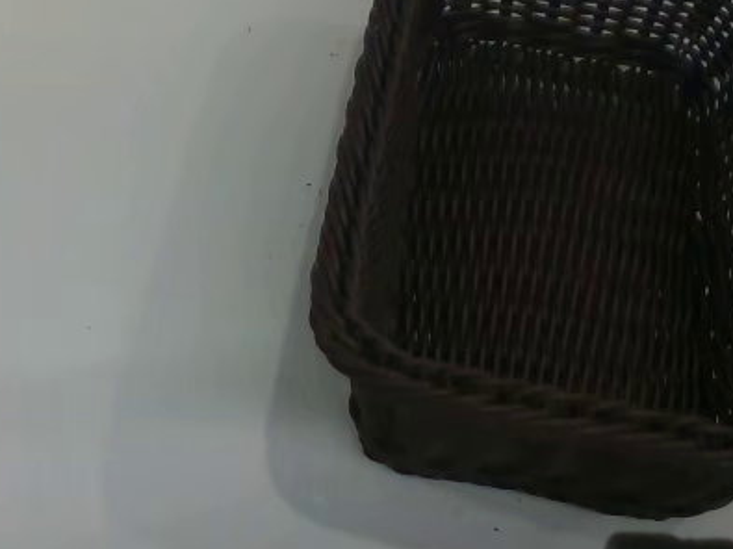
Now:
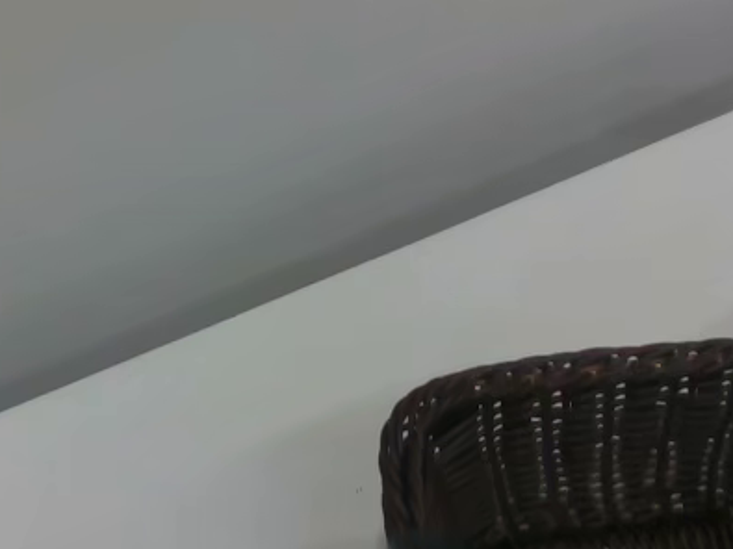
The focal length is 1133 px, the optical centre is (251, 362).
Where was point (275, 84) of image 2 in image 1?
out of view
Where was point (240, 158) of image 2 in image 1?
out of view
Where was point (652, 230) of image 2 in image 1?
out of view
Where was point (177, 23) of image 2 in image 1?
out of view
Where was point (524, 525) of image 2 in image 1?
[492, 38]
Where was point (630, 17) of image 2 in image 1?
out of view
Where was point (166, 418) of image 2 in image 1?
out of view
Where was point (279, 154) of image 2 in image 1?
out of view
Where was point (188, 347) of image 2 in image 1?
out of view
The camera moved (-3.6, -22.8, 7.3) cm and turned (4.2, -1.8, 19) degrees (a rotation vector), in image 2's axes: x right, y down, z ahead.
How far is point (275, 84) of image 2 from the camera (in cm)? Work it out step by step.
In image 1: out of view, so can't triangulate
Estimated depth ≈ 59.5 cm
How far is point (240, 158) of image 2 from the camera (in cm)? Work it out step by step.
In image 1: out of view, so can't triangulate
Estimated depth ≈ 62.6 cm
